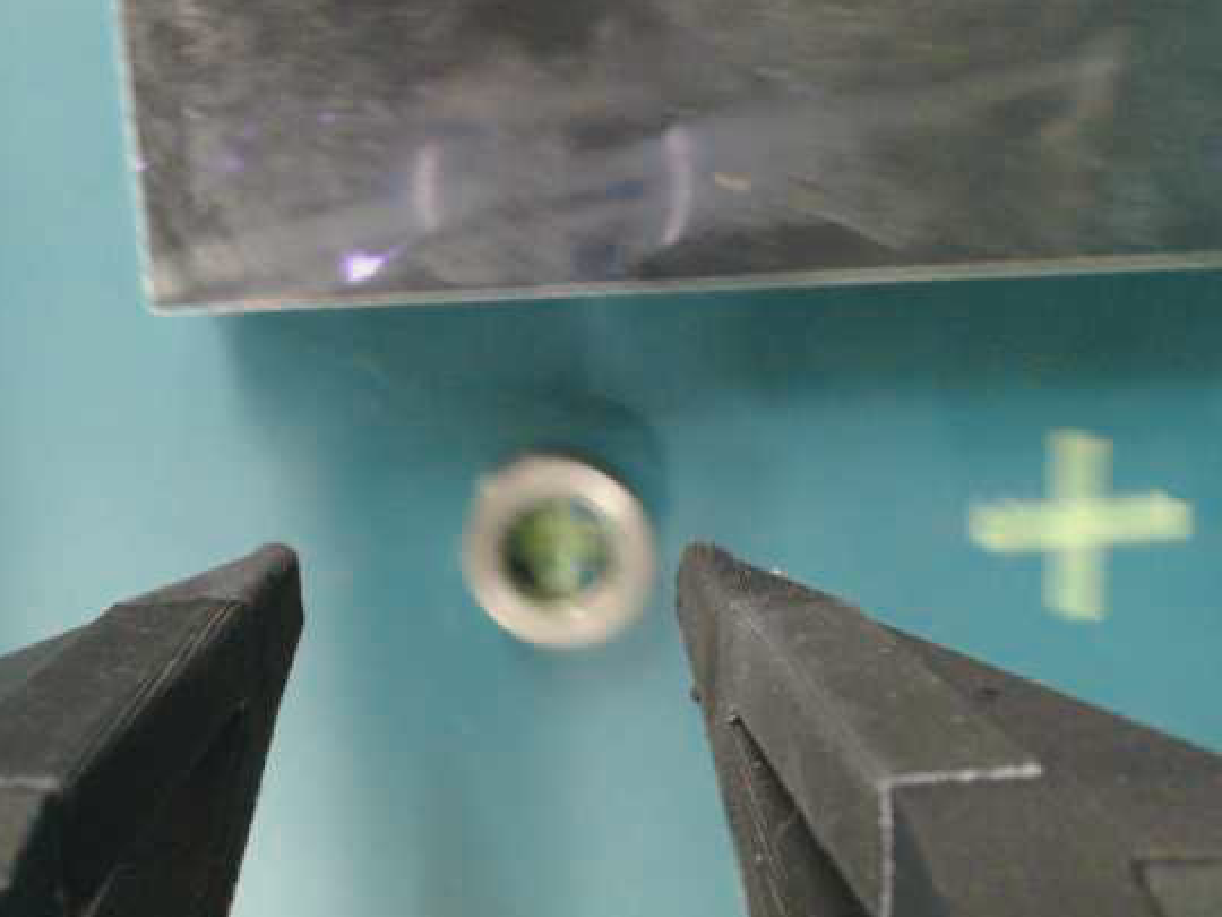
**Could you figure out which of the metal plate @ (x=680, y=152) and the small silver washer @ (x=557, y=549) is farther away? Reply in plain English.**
Between the metal plate @ (x=680, y=152) and the small silver washer @ (x=557, y=549), the one lying at greater depth is the small silver washer.

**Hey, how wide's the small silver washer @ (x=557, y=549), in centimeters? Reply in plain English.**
Side to side, the width of the small silver washer @ (x=557, y=549) is about 2.5 centimeters.

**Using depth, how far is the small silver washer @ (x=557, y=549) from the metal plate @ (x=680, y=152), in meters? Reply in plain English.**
The metal plate @ (x=680, y=152) lies at a distance from the small silver washer @ (x=557, y=549) of about 0.060 meters.

